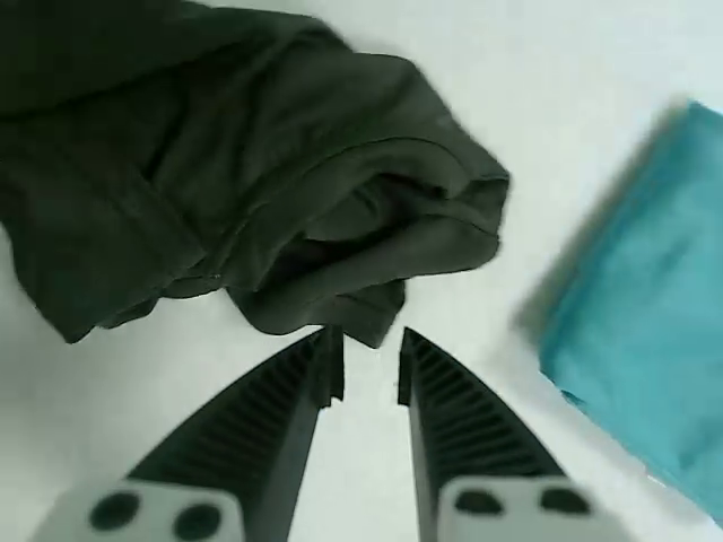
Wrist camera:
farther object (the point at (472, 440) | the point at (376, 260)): point at (376, 260)
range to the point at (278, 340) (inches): 9
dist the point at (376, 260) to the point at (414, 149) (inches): 2
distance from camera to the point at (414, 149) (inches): 8
